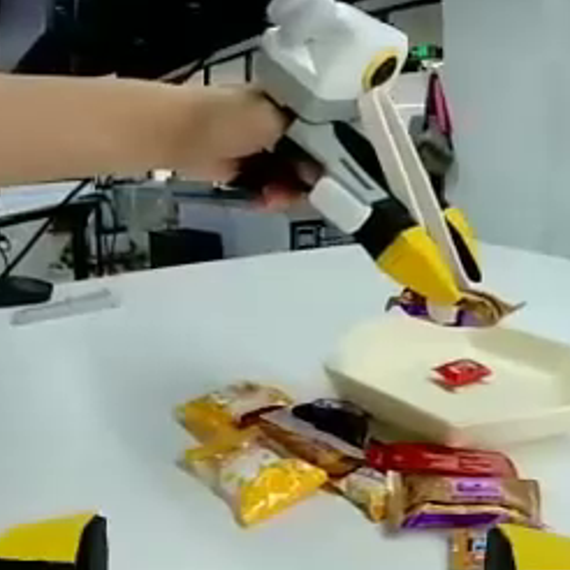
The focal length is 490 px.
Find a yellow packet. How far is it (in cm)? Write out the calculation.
Pixel: (216, 415)
Edge pixels: (185, 428), (277, 389)
Size in the image = √((277 - 185)² + (428 - 389)²) = 100 px
Real size ≈ 7.0 cm
Distance from the camera = focal length × real size / size in the image = 490 × 7.0 / 100 = 34.3 cm
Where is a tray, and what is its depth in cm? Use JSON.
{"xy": [541, 397], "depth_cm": 34.2}
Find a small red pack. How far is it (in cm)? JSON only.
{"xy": [406, 457], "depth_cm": 26.1}
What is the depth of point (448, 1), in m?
2.500
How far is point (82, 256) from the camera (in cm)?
106.8
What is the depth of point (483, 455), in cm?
25.7
